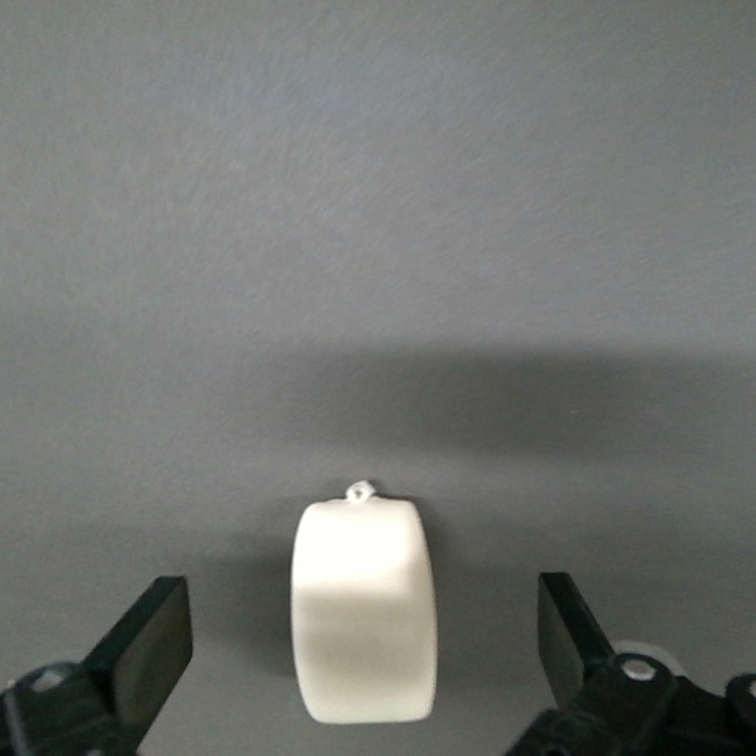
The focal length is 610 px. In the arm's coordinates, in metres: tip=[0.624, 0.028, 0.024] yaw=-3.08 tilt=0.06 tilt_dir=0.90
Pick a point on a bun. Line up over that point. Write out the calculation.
Bun: at (363, 610)
Spot straight below the gripper: (366, 615)
Error right in the picture: about 0.000 m
Error up in the picture: about 0.006 m
Picture right, in the arm's axes = (cos(yaw), sin(yaw)) = (cos(-3.08), sin(-3.08)) = (-0.998, -0.062)
Picture up, in the arm's axes = (-sin(yaw), cos(yaw)) = (0.062, -0.998)
Move = error right * picture right + error up * picture up = 0.000 * (-0.998, -0.062) + 0.006 * (0.062, -0.998) = (0.000, -0.006) m
Target = tip + move = (0.624, 0.028) + (0.000, -0.006) = (0.624, 0.022) m
Length of the move = sqrt(0.000^2 + (-0.006)^2) = 0.006 m
Lined up already (within 0.02 m)? 0.006 < 0.02, so yes
